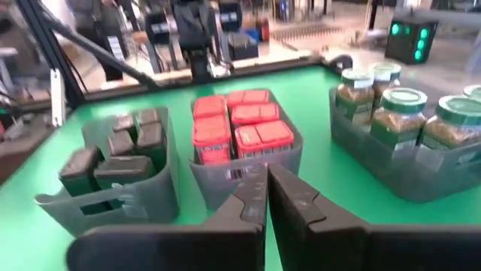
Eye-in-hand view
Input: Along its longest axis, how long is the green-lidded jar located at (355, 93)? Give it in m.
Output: 0.086 m
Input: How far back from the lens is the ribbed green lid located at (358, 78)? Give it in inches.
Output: 14.7 in
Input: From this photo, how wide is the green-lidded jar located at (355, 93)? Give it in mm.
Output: 56 mm
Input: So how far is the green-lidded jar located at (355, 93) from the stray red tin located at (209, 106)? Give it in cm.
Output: 23.0 cm
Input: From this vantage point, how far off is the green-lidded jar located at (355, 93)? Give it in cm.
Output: 37.7 cm
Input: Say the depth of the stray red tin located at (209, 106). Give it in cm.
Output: 40.1 cm
